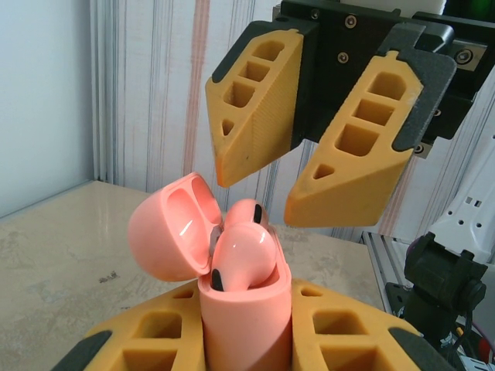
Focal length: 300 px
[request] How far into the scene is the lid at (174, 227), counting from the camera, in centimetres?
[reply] The lid at (174, 227) sits about 6.9 cm away.
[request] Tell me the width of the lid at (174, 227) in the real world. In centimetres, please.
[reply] Around 2.2 cm, I'd say.
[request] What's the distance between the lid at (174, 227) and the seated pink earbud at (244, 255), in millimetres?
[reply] Estimated: 17 mm.
